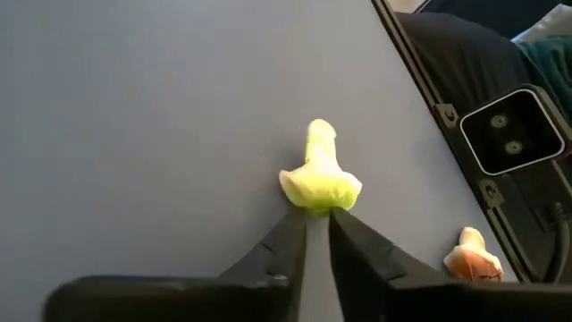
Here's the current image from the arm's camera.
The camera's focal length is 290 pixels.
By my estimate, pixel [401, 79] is 8.1 inches from the camera.
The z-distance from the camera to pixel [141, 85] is 4.2 inches.
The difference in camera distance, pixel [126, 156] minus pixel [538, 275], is -3.5 inches.
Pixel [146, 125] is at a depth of 4.0 inches.
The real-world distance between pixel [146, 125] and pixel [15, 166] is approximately 1.5 inches.
